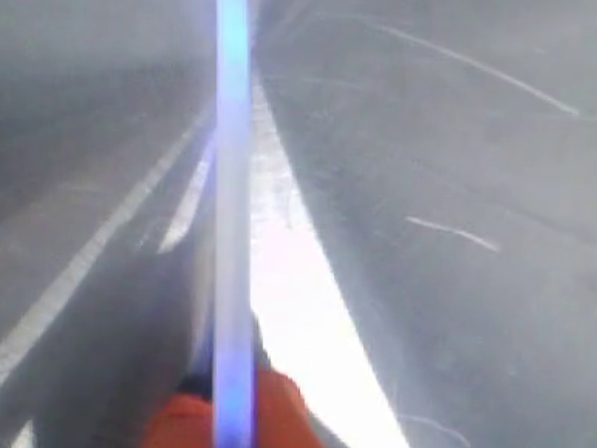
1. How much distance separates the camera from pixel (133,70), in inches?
6.0 inches
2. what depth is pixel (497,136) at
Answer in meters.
0.164 meters
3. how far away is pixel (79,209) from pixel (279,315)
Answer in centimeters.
4.4 centimeters
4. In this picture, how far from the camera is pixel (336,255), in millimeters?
154 millimeters
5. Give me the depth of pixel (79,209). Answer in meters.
0.146 meters
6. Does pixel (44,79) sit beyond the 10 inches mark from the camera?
no
